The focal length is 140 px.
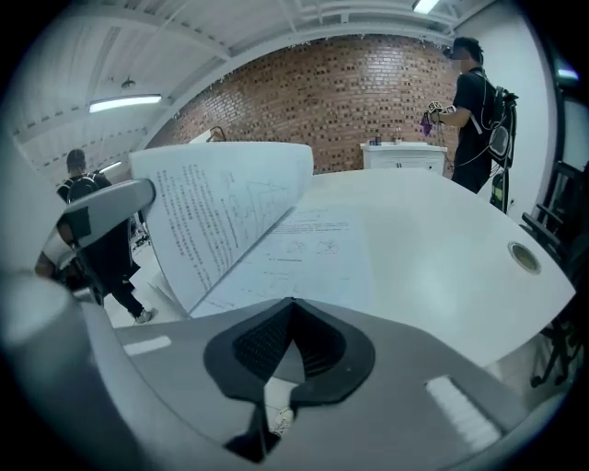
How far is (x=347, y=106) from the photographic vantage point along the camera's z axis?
1.378 m

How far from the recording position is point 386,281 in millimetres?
112

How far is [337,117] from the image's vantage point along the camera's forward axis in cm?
149.6

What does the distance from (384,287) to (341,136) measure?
2101mm

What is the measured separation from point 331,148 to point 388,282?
6.842 ft

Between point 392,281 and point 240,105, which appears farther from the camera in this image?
point 240,105

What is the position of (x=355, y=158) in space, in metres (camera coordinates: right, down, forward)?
(0.868, -1.023, 1.748)

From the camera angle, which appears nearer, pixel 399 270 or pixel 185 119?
pixel 399 270

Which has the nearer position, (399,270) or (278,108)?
(399,270)

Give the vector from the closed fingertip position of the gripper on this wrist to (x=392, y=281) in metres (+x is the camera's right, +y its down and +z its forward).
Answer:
(0.100, -0.005, 0.005)

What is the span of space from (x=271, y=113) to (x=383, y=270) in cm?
234.2

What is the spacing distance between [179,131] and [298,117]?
2473 millimetres

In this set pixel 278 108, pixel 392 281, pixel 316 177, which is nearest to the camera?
pixel 392 281

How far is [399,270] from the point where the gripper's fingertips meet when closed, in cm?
11.3

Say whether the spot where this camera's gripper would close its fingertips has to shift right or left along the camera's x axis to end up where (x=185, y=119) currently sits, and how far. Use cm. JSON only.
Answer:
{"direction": "left", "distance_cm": 210.3}

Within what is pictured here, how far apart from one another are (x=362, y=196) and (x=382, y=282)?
8.61 inches

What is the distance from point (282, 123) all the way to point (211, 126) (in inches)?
52.56

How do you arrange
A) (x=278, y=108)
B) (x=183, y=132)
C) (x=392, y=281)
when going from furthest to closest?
1. (x=183, y=132)
2. (x=278, y=108)
3. (x=392, y=281)

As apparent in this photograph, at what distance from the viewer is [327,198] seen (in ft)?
1.012

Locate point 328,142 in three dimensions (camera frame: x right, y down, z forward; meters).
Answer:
(0.469, -1.236, 1.716)

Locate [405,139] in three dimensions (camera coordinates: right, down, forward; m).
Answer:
(1.517, -1.251, 1.389)

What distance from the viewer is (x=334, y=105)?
141.1cm

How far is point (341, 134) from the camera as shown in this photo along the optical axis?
1614mm

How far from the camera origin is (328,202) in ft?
0.939

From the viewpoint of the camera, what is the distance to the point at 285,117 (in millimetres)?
1639

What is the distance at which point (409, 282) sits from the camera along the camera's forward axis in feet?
0.336
